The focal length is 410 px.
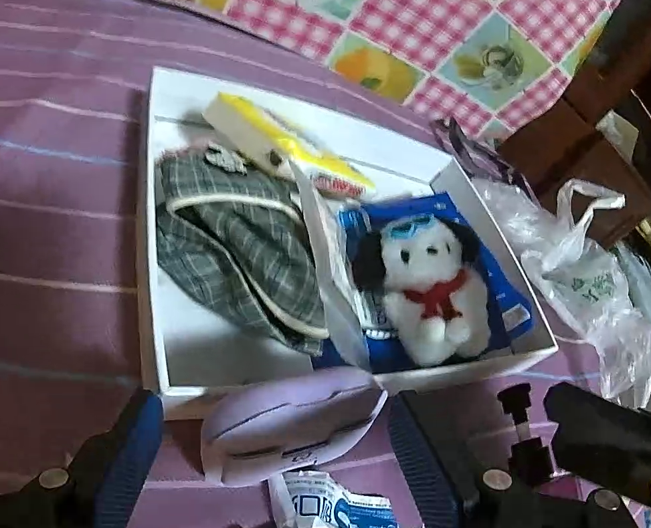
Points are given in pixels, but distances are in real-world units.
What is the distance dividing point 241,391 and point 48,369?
0.273 feet

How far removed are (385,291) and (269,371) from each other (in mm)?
69

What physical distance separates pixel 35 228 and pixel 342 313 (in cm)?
14.5

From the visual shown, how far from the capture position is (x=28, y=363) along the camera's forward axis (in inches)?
4.85

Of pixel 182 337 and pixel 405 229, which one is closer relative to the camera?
pixel 182 337

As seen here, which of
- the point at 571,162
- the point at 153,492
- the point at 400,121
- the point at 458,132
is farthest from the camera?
the point at 571,162

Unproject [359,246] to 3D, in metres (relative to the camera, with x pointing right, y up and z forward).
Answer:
(0.018, 0.009, 0.212)

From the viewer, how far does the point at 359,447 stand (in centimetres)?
17.9

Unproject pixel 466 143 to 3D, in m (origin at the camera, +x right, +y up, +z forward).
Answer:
(0.189, 0.160, 0.507)

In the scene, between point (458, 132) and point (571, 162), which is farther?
point (571, 162)

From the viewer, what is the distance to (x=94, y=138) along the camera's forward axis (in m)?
0.205

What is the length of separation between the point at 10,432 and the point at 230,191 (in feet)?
0.420

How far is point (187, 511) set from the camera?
0.411ft

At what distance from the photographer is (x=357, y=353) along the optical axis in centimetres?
16.2

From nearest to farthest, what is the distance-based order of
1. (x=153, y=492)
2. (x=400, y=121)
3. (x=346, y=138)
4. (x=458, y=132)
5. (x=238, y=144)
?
1. (x=153, y=492)
2. (x=238, y=144)
3. (x=346, y=138)
4. (x=400, y=121)
5. (x=458, y=132)

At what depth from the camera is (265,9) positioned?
36.8cm

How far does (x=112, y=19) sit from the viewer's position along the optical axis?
28.8 cm

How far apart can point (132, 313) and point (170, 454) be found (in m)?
0.063

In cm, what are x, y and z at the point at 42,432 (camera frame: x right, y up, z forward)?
(-10.1, -6.0, 11.3)

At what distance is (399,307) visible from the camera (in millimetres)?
192

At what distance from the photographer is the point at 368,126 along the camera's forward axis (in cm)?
30.1

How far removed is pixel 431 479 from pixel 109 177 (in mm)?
204

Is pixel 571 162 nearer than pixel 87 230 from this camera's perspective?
No
